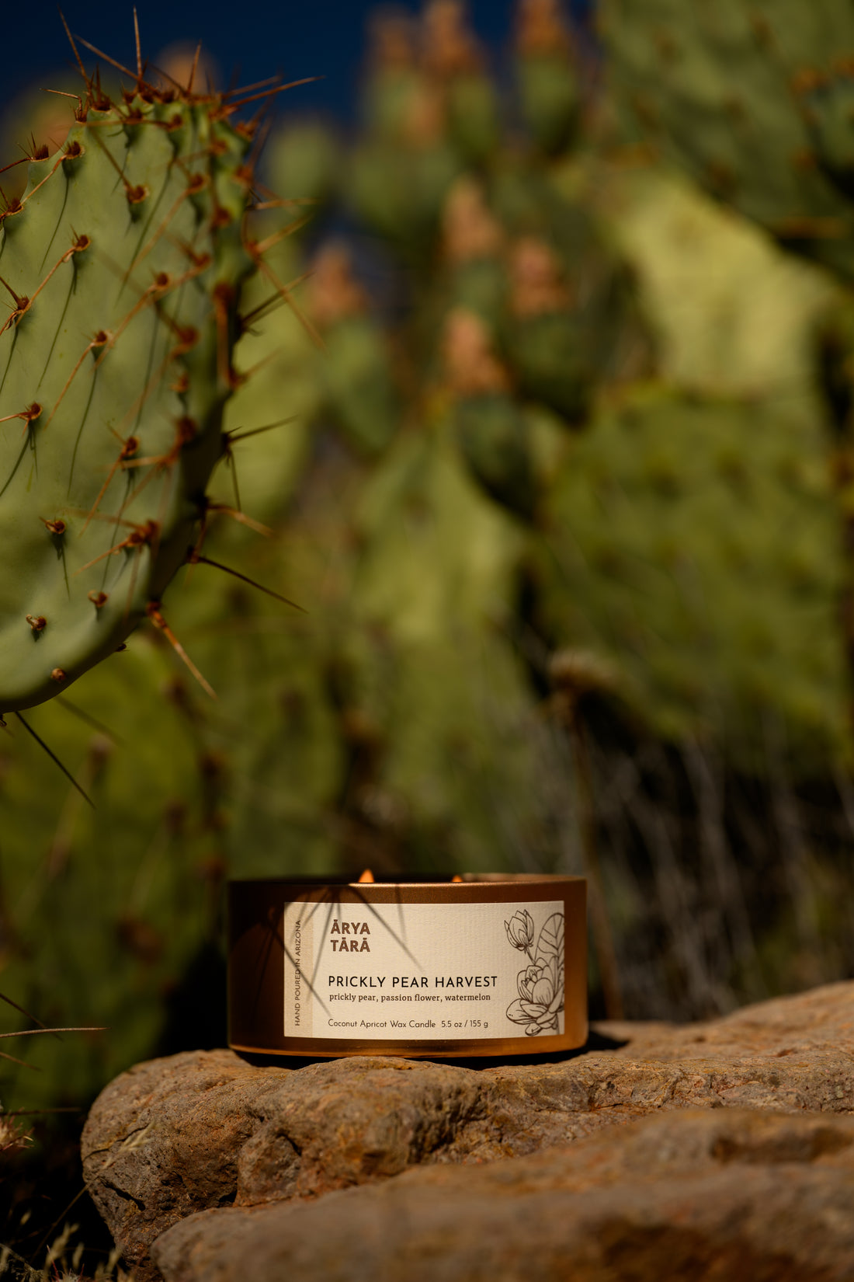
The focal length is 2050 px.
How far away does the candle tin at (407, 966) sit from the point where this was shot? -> It's 47.1 cm away.
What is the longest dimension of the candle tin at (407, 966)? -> About 8.2 cm, I think.
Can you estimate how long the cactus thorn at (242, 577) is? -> 3.0 cm or so.
